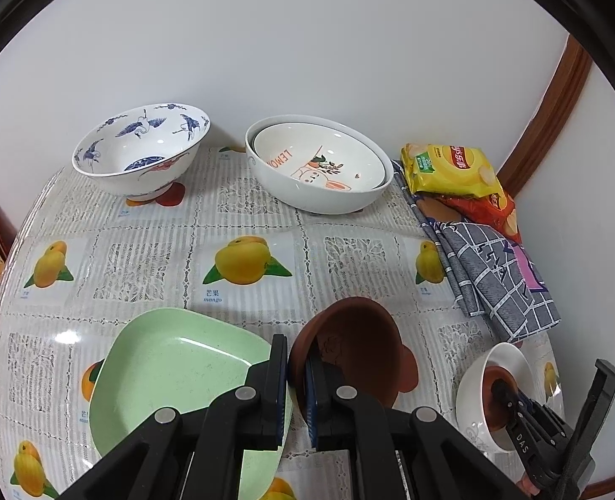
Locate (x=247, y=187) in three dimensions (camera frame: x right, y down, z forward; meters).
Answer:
(-0.079, -0.085, 0.335)

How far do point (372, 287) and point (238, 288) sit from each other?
0.474ft

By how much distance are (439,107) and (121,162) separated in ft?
1.76

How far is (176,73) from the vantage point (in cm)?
27.4

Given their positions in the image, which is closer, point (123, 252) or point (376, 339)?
point (376, 339)

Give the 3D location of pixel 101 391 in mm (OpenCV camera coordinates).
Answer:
(-152, 99, 123)

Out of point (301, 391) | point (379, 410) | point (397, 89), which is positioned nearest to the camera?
point (379, 410)

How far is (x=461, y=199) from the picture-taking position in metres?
0.41

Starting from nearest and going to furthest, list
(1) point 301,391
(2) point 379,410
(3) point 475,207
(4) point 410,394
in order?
1. (2) point 379,410
2. (1) point 301,391
3. (4) point 410,394
4. (3) point 475,207

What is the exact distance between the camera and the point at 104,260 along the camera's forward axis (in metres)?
0.22

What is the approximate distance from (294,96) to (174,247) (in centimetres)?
28.2

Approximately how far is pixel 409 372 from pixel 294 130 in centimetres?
35.7

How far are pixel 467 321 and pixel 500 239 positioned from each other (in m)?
0.17

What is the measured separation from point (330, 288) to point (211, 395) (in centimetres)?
15.6

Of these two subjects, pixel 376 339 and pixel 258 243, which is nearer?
pixel 376 339

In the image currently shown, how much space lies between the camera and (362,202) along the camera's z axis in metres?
0.30

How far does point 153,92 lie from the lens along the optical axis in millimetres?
282

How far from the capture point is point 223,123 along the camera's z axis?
0.36 meters

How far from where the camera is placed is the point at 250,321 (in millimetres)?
224

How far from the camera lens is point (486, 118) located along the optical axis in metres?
0.40

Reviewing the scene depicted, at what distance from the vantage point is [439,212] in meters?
0.40

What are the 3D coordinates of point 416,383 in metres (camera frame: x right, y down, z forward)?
(0.113, 0.132, 0.221)

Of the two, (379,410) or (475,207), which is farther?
(475,207)
